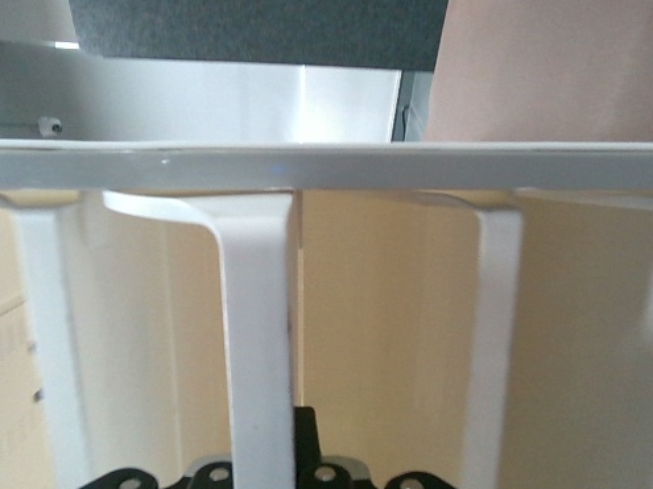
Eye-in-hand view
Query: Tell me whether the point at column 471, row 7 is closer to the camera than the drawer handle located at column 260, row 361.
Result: No.
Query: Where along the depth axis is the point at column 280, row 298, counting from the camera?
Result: Roughly 9.9 cm from the viewpoint.
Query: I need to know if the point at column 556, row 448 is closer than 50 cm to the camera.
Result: Yes.
